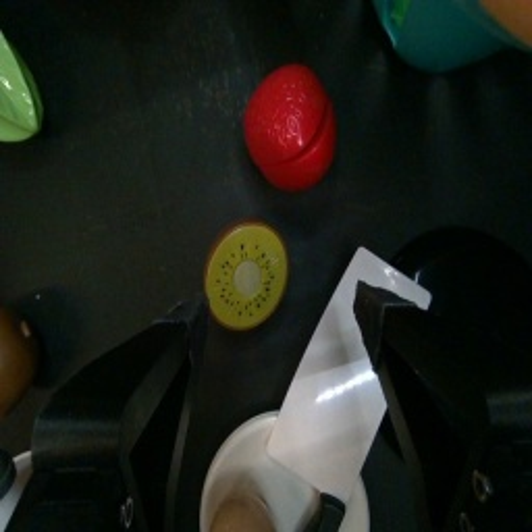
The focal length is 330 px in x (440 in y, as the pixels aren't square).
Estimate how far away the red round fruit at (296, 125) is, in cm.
19.5
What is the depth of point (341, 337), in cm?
21.9
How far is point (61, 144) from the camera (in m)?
0.243
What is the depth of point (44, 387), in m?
0.239
